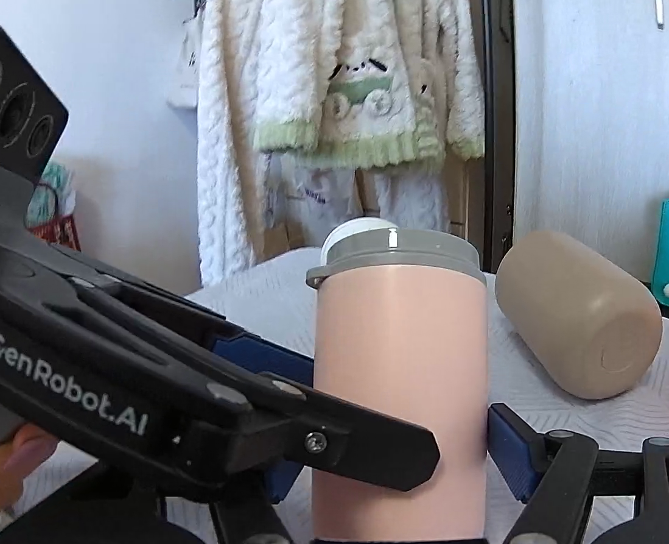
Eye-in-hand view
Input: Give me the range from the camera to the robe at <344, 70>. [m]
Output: 0.723 meters
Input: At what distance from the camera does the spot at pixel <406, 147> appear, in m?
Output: 0.761 meters
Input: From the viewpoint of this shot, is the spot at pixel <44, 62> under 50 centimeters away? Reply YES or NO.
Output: NO
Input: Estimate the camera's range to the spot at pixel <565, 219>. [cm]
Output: 88.4 centimeters
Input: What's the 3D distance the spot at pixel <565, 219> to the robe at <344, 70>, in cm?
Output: 55.6 centimeters
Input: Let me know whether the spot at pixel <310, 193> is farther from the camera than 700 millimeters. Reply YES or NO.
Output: YES
